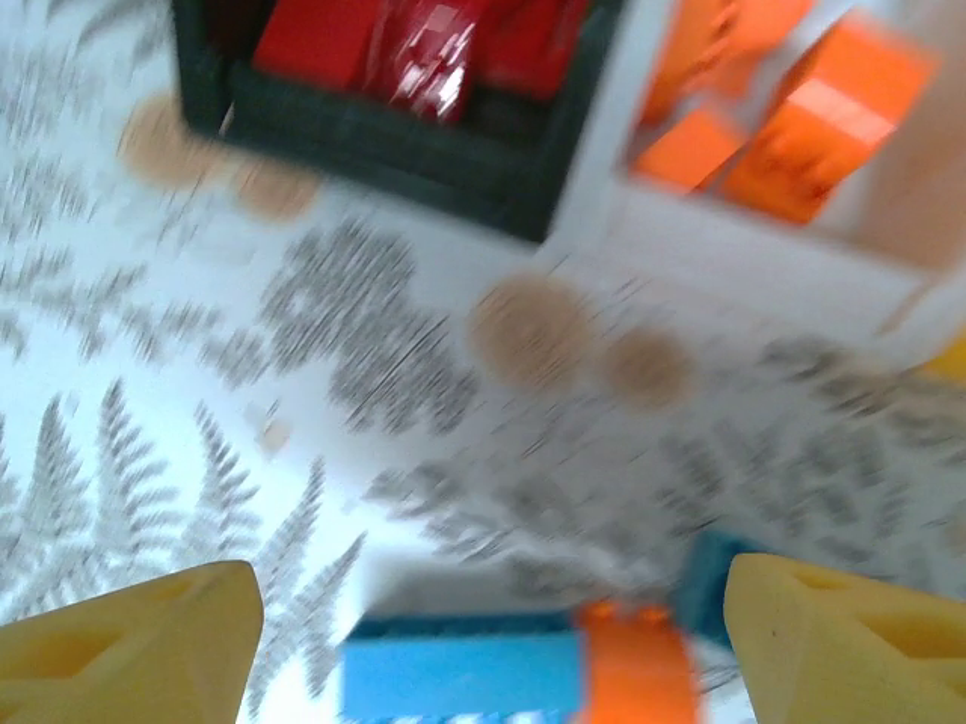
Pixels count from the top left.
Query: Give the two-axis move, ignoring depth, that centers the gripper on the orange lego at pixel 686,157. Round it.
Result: 0.06 m right, 0.05 m up.
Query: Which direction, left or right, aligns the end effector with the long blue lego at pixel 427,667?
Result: Left.
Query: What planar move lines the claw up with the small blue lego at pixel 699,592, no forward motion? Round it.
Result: 0.06 m right, 0.06 m down.
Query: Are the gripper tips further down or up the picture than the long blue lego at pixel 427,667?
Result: Up.
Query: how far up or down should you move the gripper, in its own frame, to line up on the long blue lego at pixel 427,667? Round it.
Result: 0.06 m down.
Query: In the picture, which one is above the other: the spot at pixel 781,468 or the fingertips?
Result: The spot at pixel 781,468.
